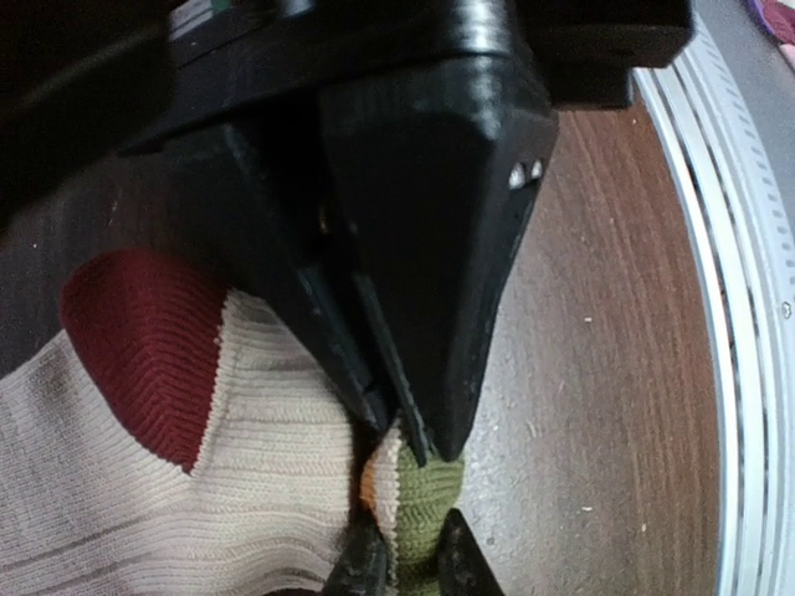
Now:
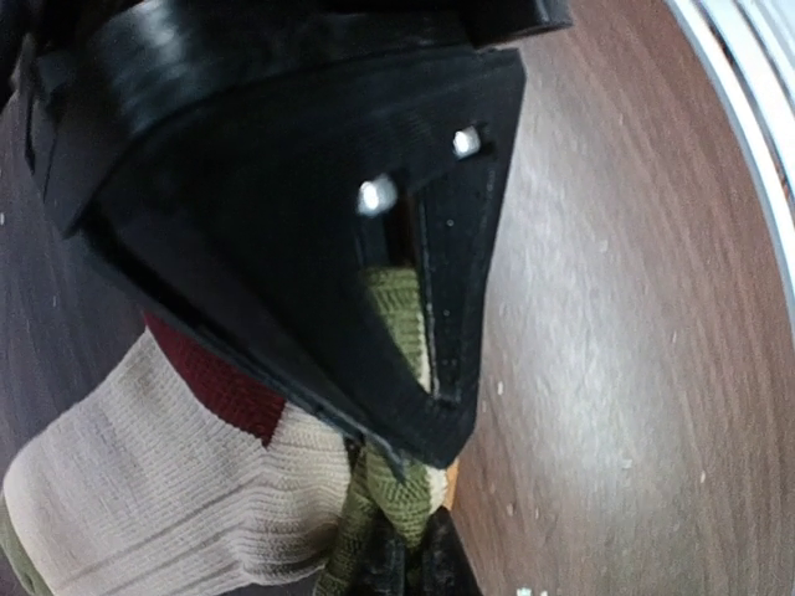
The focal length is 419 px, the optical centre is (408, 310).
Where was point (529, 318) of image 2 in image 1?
[524, 369]
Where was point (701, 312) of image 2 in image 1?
[652, 386]
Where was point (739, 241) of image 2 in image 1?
[685, 333]
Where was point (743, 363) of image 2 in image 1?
[680, 433]
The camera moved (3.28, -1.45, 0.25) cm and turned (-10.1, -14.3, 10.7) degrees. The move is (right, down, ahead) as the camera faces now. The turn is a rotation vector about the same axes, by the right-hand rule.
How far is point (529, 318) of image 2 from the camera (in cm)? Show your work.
In image 1: (524, 369)
Lens distortion: small
Without the rotation = (524, 369) rotated by (10.1, 14.3, -10.7) degrees = (650, 262)
Disparity in x = 650 − 529 = 121 px
Pixels from centre = 650 − 408 = 242 px
Depth = (focal length × move right − pixels from centre × move ahead) / disparity = (419 × 3.28 − 242 × 0.25) / 121 = (1374.32 − 60.5) / 121 = 1313.82 / 121 = 10.9 cm
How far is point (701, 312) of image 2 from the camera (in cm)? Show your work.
In image 1: (652, 386)
Lens distortion: too large to triangulate
Depth by eye ≈ 10.9 cm
